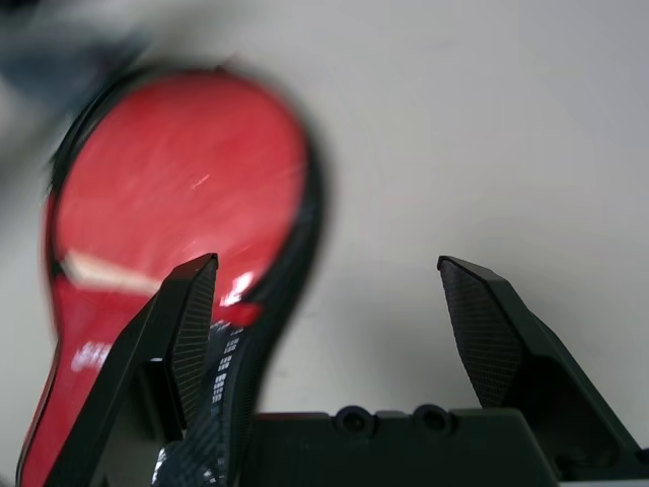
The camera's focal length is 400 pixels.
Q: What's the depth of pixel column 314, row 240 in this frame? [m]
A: 0.262 metres
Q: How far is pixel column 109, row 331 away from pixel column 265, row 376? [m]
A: 0.102 metres
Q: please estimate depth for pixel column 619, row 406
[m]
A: 0.221 metres
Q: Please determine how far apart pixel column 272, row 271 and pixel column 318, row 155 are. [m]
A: 0.088 metres
